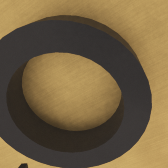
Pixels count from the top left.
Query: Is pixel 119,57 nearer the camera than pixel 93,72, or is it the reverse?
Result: Pixel 119,57
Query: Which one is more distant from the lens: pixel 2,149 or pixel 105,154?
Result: Pixel 2,149
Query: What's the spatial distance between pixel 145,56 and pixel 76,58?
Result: About 0.047 metres
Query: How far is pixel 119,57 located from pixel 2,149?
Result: About 0.143 metres
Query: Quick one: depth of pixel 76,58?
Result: About 0.129 metres
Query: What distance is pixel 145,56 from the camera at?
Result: About 0.123 metres
